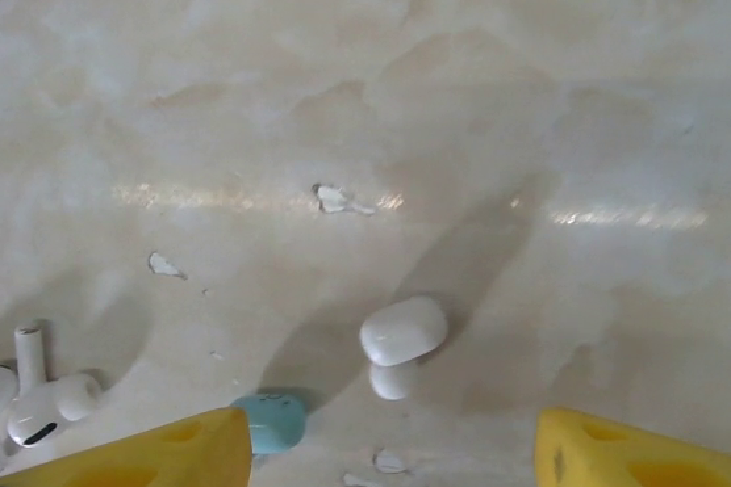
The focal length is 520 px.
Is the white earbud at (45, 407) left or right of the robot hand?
left

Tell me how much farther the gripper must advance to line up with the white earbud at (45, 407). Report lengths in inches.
1.5

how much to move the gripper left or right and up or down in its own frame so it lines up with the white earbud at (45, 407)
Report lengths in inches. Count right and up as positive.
-3.7, -1.2

